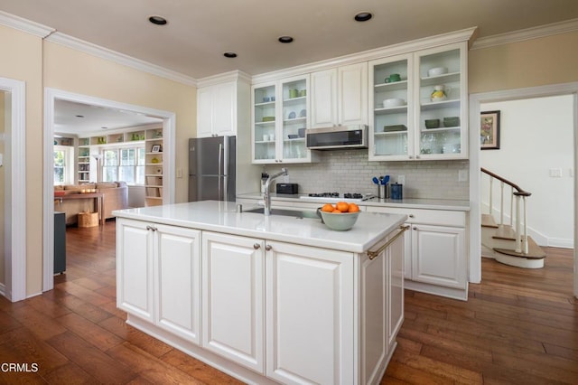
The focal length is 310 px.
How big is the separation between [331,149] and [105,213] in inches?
232

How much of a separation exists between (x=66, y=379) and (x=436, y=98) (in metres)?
3.79

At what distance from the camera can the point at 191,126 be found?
456cm

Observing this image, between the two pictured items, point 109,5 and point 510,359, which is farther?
point 109,5

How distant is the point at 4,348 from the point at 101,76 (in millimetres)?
2743

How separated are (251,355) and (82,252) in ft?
13.3

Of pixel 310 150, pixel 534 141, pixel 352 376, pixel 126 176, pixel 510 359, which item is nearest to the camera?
pixel 352 376

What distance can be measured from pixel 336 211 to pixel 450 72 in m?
2.61

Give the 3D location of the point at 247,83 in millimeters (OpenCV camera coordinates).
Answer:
(-584, -1546, 4426)

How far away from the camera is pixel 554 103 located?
4.83 metres

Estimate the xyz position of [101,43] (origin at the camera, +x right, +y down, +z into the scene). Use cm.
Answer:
(-200, -158, 332)

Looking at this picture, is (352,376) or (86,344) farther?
(86,344)

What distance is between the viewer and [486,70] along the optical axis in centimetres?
325

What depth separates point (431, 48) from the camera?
3.23 meters

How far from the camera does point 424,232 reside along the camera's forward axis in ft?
9.87

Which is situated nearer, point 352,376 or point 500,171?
point 352,376

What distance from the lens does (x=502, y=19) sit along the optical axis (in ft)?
9.17

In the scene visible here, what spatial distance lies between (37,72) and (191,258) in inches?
102

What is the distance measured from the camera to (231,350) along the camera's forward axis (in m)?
1.72

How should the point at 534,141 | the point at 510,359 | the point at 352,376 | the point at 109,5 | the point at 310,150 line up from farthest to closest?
the point at 534,141
the point at 310,150
the point at 109,5
the point at 510,359
the point at 352,376

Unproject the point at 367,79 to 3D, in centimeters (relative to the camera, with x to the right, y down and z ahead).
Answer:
(90, -131, 360)

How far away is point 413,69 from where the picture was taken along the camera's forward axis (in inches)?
131

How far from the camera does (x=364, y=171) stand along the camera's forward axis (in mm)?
3965
